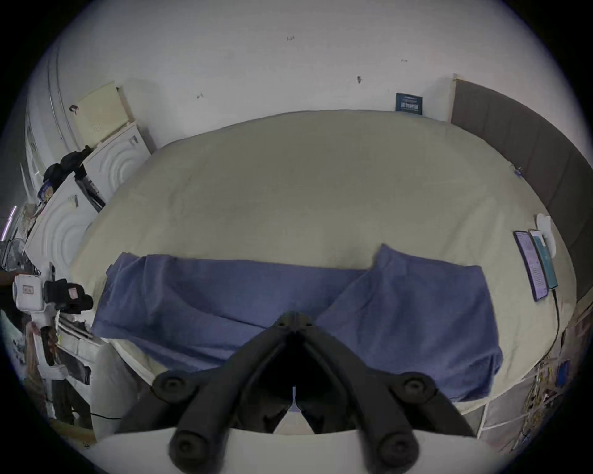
Which is further into the scene, the surface at (252, 147) or the surface at (246, 302)?
I think the surface at (252, 147).
At what distance from the camera does the surface at (417, 284) appear? Roughly is fine.
It's roughly 18 centimetres from the lens.
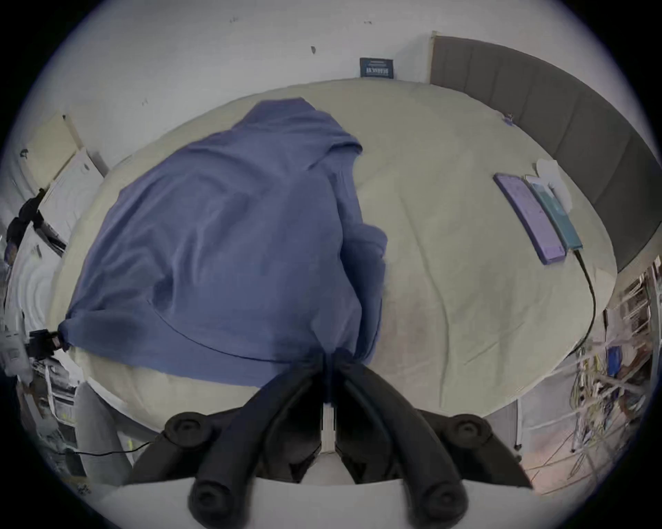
Which is further into the scene, the surface at (490, 252) or the surface at (434, 397)?
I think the surface at (490, 252).
At what distance from the camera does the surface at (411, 147) appear? Roughly is fine.
It's roughly 25 centimetres from the lens.
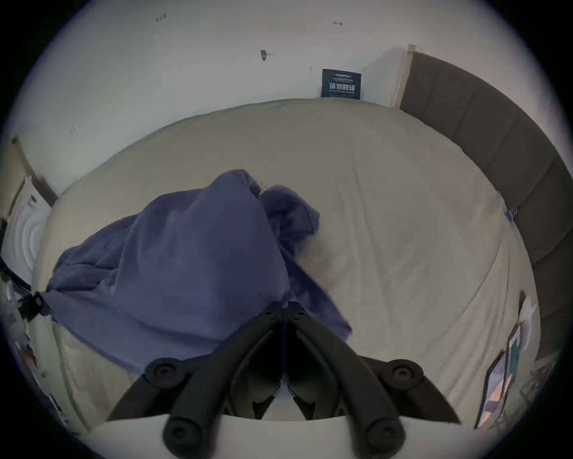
Which is further into the scene, the surface at (401, 243) or the surface at (243, 85)?
I think the surface at (243, 85).
At what distance from the camera does the surface at (357, 338) appear? Roughly is fine.
It's roughly 13 centimetres from the lens.
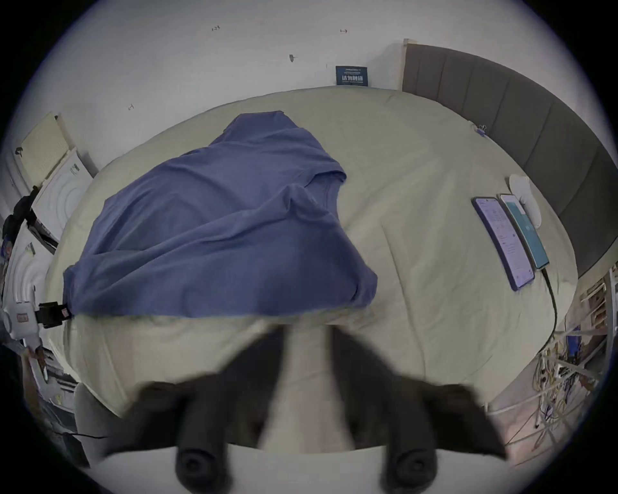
Which is further into the scene, the surface at (178, 249) or the surface at (369, 177)?
I think the surface at (369, 177).
At what distance from the camera does the surface at (302, 357) appear? Roughly is fine.
It's roughly 14 centimetres from the lens.
